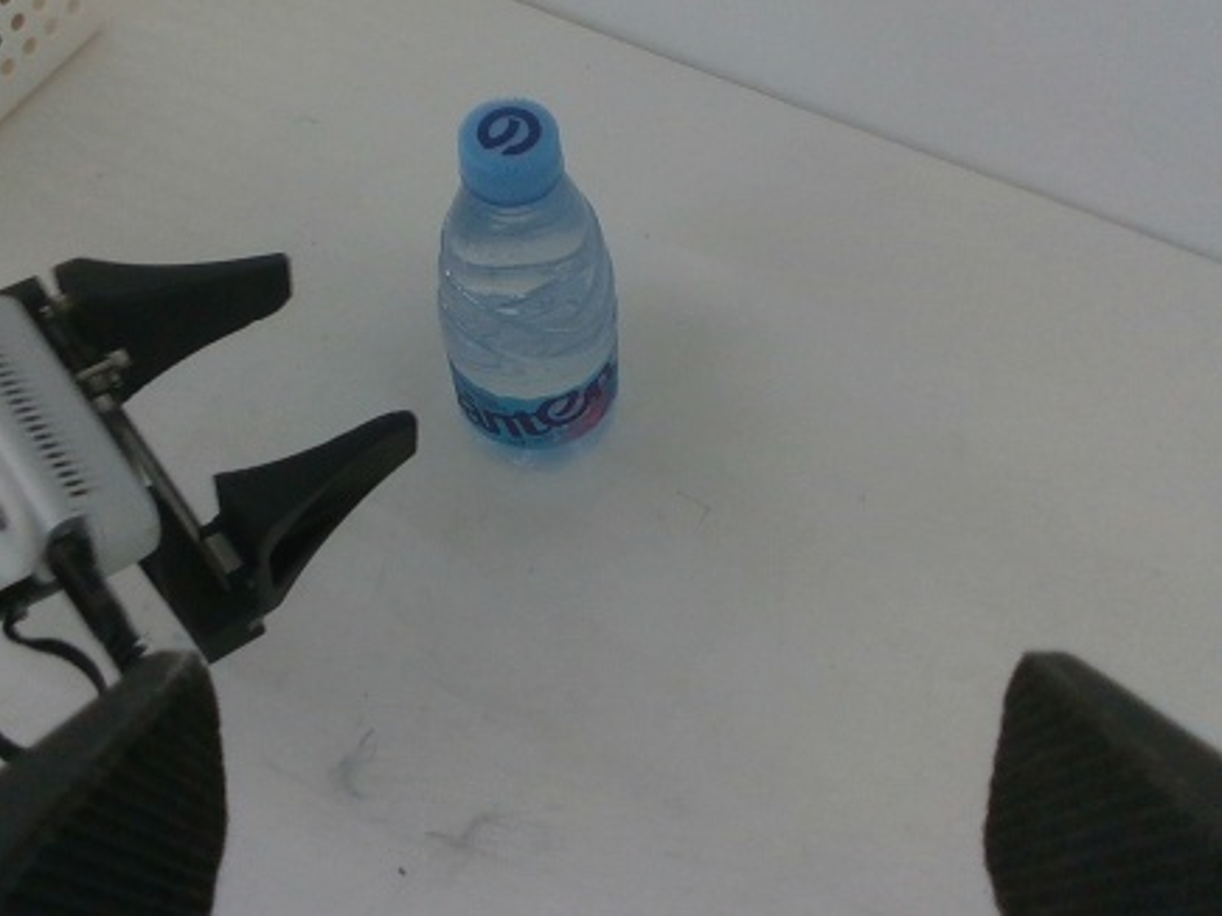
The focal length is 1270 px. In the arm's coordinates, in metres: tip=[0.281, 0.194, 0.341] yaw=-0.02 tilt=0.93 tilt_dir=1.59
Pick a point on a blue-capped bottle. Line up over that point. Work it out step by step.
Blue-capped bottle: at (529, 285)
Spot straight below the gripper: below the image
Error right in the image ≈ -0.021 m
Error up in the image ≈ 0.216 m
Image right, in the arm's axes = (cos(yaw), sin(yaw)) = (cos(-0.02), sin(-0.02)) = (1.000, -0.020)
Image up, in the arm's axes = (-sin(yaw), cos(yaw)) = (0.020, 1.000)
Move = error right × image right + error up × image up = -0.021 × (1.000, -0.020) + 0.216 × (0.020, 1.000) = (-0.017, 0.216) m
New position = tip + move = (0.281, 0.194) + (-0.017, 0.216) = (0.264, 0.410) m
Length of the move = √((-0.017)² + 0.216²) = 0.217 m
Already lined up (within 0.02 m)? 0.217 ≥ 0.02, so no
